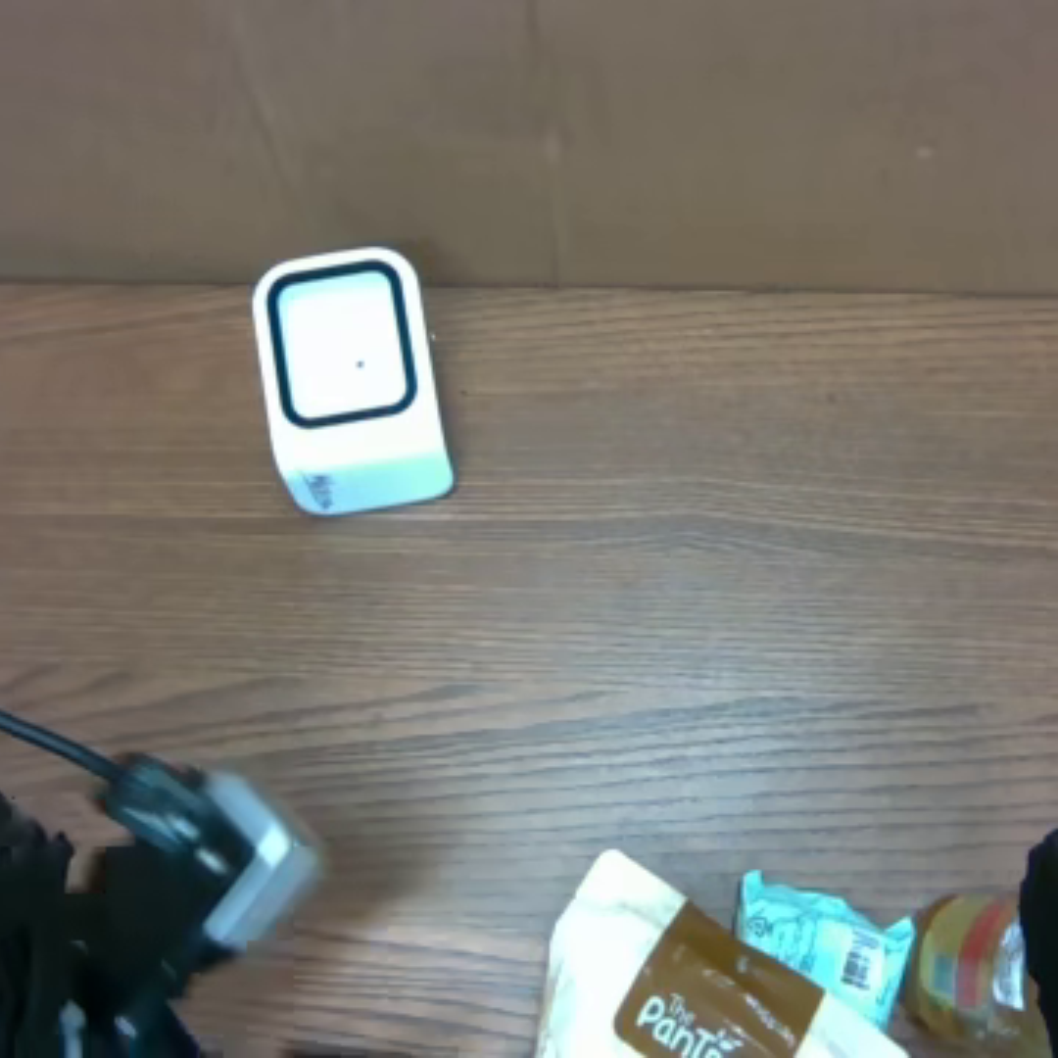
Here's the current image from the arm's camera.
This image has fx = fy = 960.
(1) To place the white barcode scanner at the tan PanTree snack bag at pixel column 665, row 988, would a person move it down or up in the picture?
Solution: down
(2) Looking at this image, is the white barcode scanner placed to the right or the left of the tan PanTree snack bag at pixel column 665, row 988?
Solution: left
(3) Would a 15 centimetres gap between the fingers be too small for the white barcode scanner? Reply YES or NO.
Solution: NO
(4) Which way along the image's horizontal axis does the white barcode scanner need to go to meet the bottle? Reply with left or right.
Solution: right
